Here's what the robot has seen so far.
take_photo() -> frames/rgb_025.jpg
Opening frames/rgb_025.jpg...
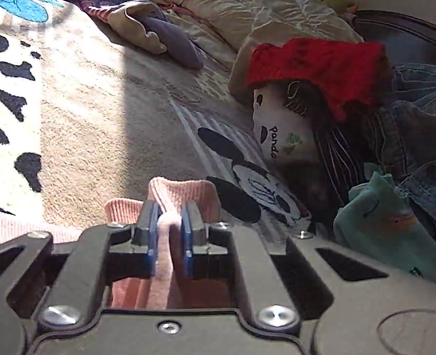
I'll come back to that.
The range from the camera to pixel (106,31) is 520 mm.
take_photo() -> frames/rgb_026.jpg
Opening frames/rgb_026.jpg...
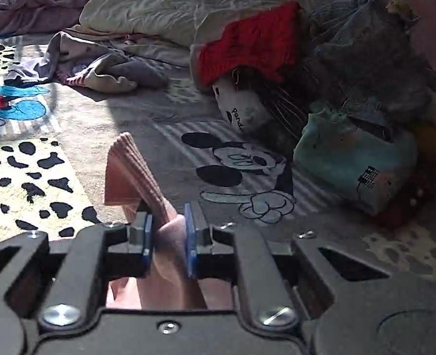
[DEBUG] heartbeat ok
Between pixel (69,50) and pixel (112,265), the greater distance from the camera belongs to pixel (69,50).
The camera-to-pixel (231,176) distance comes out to 551 mm.
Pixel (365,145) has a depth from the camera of 545 mm.
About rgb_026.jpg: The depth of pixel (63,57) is 782 mm.
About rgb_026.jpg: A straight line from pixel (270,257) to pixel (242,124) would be 576 mm long.
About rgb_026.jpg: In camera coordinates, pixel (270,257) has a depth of 88 mm.
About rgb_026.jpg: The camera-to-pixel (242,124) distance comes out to 652 mm.
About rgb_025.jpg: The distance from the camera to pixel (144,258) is 101 mm.
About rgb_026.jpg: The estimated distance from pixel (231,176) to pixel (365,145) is 220 mm.
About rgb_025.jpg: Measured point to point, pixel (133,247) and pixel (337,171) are 401 mm apart.
